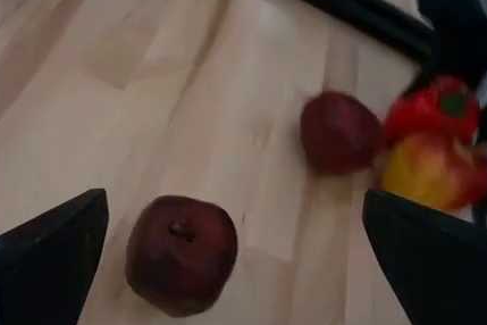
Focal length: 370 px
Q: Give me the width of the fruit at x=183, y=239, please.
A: 5.9 cm
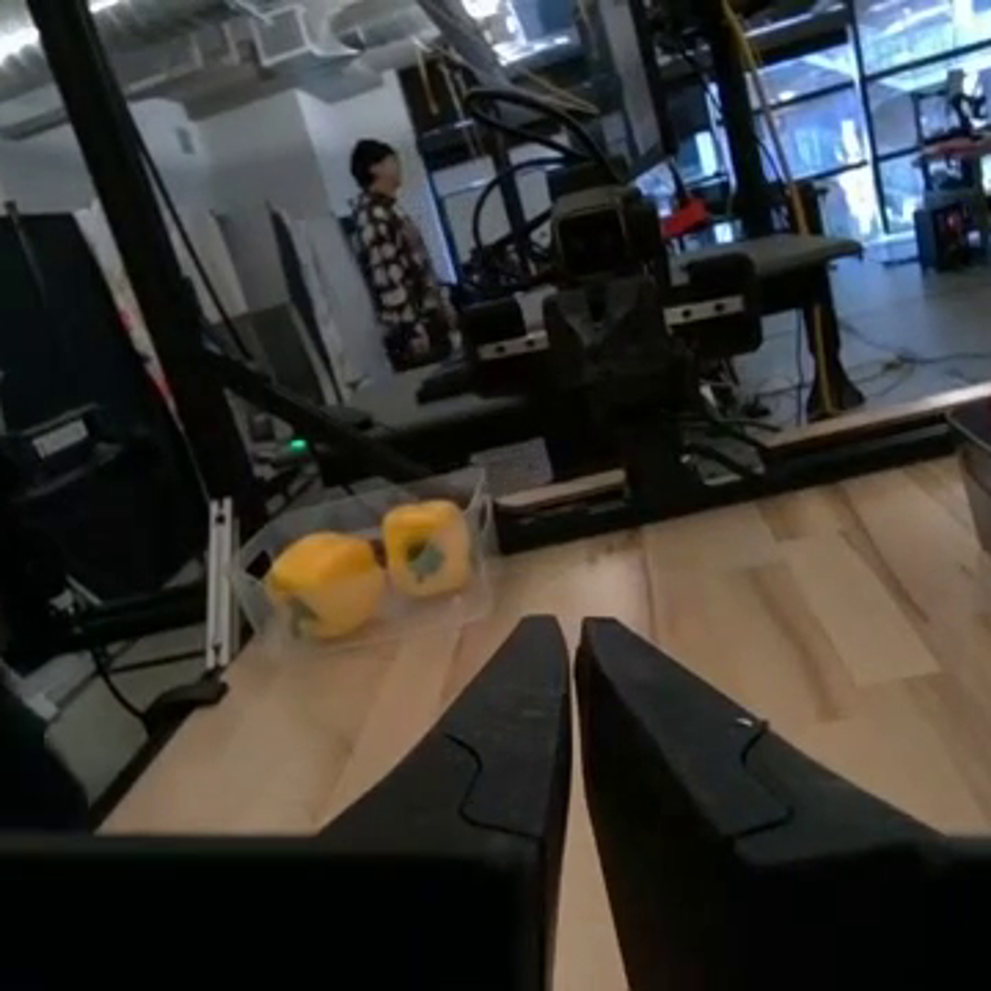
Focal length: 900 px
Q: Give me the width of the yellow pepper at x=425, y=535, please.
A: 6.2 cm
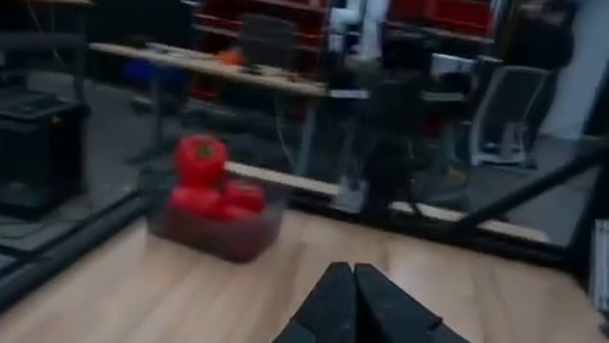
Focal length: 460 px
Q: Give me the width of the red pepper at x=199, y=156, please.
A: 7.5 cm
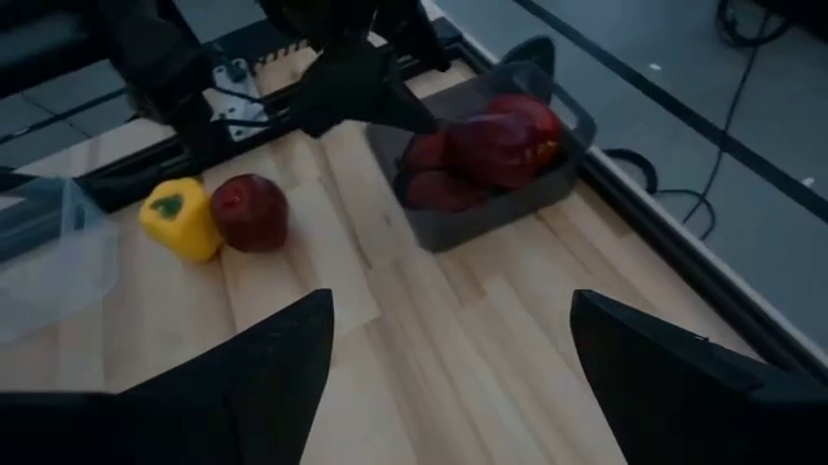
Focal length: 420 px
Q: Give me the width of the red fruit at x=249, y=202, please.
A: 6.9 cm
